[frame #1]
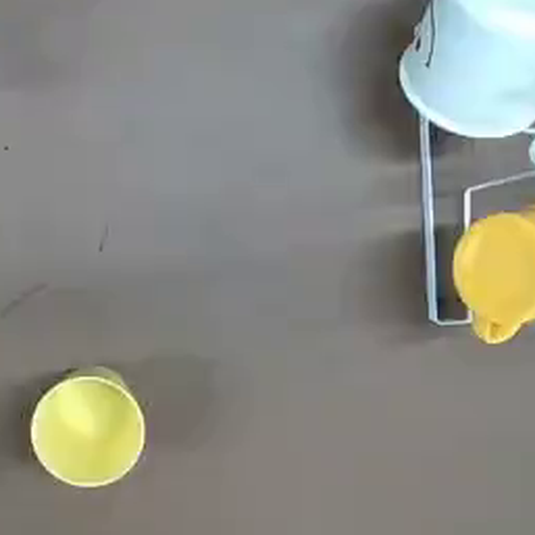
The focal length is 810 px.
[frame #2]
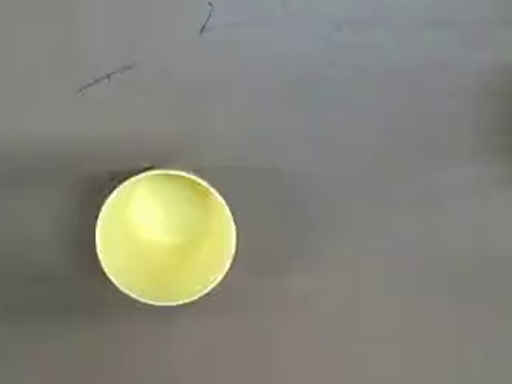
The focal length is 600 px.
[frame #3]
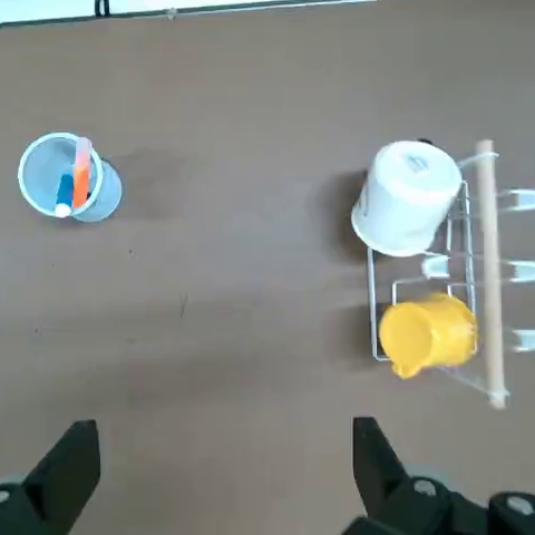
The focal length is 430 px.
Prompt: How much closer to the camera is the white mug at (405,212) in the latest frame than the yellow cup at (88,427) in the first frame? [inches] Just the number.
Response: 7.0

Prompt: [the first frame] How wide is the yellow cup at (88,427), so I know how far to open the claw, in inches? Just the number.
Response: 3.1

